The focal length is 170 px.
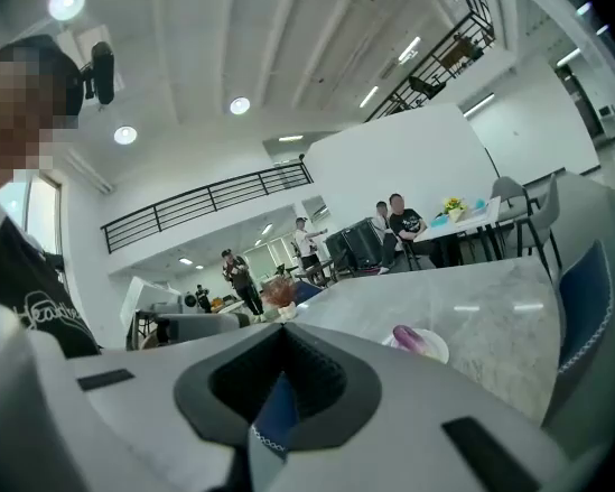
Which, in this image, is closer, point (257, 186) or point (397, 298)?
point (397, 298)

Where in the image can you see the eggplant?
(408,336)

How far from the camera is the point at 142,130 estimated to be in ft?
10.103

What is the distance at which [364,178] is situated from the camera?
12.421 feet

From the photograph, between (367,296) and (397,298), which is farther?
(367,296)

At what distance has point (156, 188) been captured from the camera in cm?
354.3

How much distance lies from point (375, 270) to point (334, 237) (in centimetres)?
138.9

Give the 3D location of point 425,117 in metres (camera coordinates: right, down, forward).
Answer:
(2.041, -2.127, 2.186)

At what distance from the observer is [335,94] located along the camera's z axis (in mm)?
5764

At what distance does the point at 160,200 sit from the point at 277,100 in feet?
17.983

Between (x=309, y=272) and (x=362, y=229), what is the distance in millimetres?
1534

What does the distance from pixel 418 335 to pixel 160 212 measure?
5.378 m

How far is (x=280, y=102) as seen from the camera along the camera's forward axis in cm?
537.5

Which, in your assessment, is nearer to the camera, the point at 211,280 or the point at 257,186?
the point at 257,186

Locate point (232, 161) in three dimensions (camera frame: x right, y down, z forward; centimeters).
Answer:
(-228.5, -263.7, 462.5)

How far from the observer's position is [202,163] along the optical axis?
4209 mm

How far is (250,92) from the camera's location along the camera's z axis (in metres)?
4.235

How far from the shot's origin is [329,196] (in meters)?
5.044
